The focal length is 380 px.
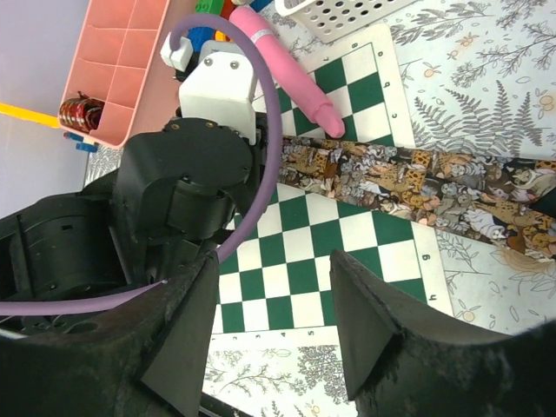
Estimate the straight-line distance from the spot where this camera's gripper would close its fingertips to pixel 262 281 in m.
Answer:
0.316

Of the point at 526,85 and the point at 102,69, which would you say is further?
the point at 102,69

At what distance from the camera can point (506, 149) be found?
0.329 metres

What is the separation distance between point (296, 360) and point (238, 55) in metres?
0.321

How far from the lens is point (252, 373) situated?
0.449 metres

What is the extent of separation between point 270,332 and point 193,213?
26.6 cm

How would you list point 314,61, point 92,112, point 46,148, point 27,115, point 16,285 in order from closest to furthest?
point 16,285 → point 314,61 → point 92,112 → point 27,115 → point 46,148

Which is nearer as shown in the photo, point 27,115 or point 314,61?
point 314,61

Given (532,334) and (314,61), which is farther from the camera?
(314,61)

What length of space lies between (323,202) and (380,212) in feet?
0.223

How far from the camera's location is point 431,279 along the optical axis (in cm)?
34.8

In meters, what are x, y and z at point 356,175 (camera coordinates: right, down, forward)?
(0.081, -0.034, 0.388)

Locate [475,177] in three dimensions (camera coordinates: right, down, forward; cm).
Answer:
(17.5, -2.7, 33.3)

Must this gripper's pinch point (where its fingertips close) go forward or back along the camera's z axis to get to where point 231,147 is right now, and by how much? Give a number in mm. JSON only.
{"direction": "forward", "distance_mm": 75}

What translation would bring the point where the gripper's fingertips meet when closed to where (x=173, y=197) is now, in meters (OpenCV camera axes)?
(-0.057, -0.026, 0.062)

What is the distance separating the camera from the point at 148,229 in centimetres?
22.3

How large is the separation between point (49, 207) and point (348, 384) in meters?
0.209

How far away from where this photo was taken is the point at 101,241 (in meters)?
0.232

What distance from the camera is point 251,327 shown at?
457mm

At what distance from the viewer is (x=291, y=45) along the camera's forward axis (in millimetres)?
481

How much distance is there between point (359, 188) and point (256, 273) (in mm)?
167

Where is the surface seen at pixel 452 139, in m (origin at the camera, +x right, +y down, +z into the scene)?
(0.165, -0.065, 0.356)

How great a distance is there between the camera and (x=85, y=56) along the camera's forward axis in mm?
641

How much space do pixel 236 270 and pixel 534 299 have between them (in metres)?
0.317

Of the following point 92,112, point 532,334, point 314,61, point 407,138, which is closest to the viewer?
point 532,334

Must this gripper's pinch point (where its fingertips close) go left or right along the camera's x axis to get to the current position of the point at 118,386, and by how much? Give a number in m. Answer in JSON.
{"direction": "left", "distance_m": 0.023}

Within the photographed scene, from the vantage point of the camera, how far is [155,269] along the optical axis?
0.254 meters
